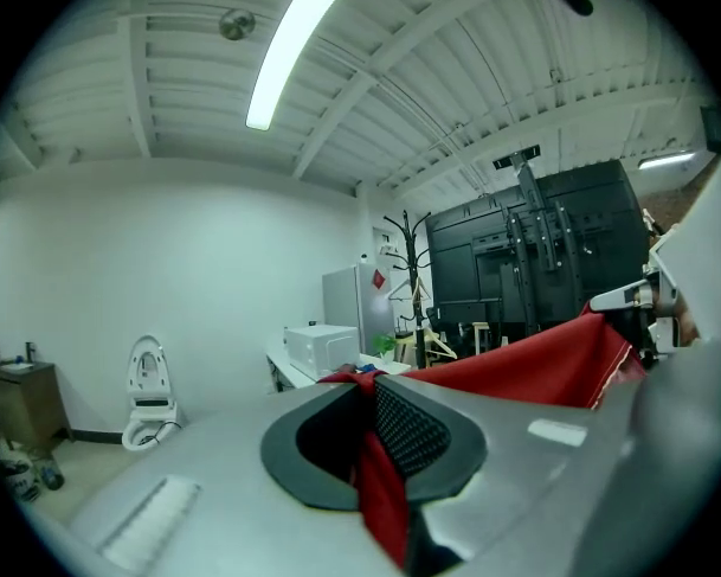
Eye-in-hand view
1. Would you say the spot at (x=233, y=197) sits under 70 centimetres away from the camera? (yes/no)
No
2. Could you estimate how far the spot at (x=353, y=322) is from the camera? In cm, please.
Somewhere near 151.3 centimetres.
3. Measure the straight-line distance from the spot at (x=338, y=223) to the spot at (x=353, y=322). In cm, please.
Best guess: 128.4 centimetres.
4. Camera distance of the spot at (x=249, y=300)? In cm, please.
Looks like 143.8 centimetres.
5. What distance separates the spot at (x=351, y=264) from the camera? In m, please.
Looks like 2.167 metres.
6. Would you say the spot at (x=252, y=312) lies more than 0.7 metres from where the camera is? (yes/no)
Yes
